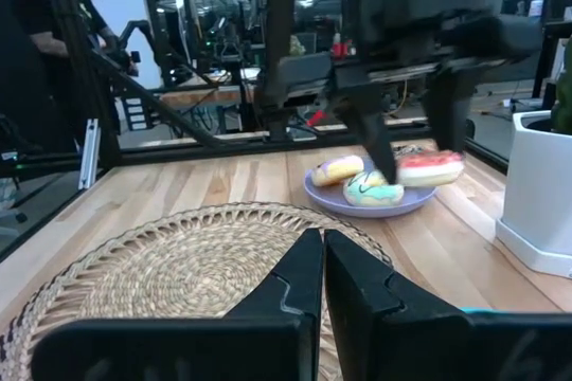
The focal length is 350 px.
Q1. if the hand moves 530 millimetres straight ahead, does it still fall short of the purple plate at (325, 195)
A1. no

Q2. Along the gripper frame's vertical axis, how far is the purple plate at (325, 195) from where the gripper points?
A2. down by 130 millimetres

